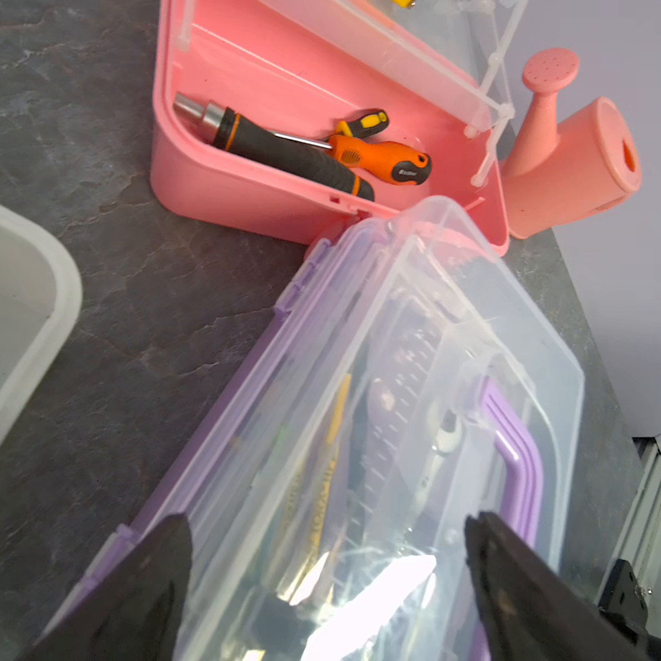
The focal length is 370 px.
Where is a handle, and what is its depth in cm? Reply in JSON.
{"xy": [240, 139], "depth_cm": 24.1}
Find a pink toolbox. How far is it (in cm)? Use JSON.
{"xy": [299, 63], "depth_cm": 29.3}
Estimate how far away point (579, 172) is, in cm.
35.9
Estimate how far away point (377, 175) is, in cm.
31.9
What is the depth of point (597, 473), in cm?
45.0
